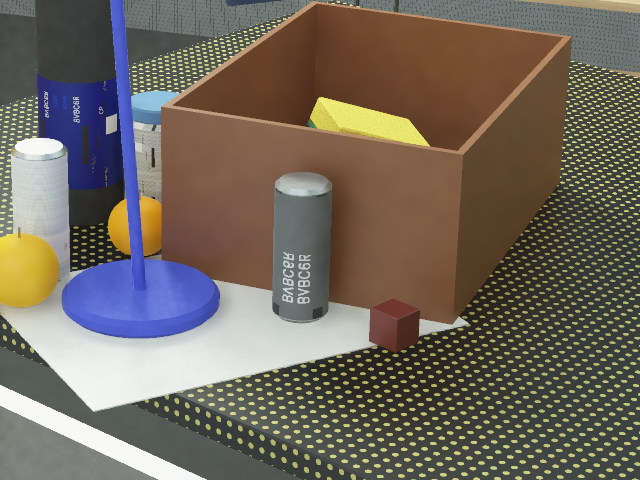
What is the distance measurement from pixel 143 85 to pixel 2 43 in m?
2.80

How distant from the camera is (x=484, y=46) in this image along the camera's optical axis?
2.11m

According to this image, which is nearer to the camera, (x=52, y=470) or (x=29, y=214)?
(x=52, y=470)

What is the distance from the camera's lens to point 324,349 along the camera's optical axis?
174.1 cm

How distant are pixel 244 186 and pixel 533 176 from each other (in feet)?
1.15

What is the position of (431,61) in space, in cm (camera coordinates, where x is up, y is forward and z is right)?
(19.9, 213.6, 12.4)

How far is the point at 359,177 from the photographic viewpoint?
177.5cm

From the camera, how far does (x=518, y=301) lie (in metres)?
1.85

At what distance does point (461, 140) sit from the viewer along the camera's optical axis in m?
2.16

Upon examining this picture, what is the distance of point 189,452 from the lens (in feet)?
10.29

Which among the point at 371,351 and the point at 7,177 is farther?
the point at 7,177

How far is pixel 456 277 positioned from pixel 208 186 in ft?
0.84

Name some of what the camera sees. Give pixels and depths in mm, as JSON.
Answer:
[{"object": "can", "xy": [301, 247], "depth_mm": 1754}]

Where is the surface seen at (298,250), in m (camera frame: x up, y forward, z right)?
(-0.010, 1.756, -0.020)

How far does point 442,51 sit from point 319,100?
0.21 m

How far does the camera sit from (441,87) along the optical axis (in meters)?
2.14

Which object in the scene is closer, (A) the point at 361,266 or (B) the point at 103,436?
(B) the point at 103,436

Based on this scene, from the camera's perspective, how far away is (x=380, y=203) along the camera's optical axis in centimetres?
177.7
